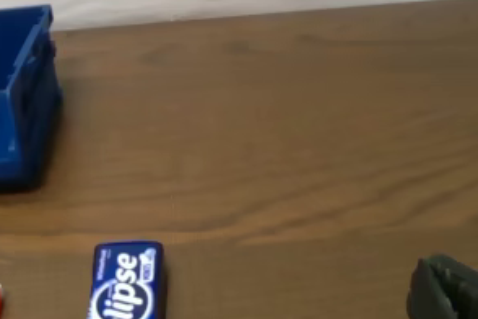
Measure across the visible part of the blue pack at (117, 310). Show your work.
Actual size ≈ 3.7 cm
Opposite edges: (88, 310), (163, 310)
Apparent size = 163 - 88 = 75 px
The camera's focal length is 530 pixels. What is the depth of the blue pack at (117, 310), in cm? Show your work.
Depth = focal length × actual size / apparent size = 530 × 3.7 / 75 = 26.1 cm
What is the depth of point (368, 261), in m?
0.31
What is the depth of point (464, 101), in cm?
43.9
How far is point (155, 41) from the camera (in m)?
0.58
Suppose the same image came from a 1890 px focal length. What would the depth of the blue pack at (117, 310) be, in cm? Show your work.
Depth = focal length × actual size / apparent size = 1890 × 3.7 / 75 = 93.2 cm
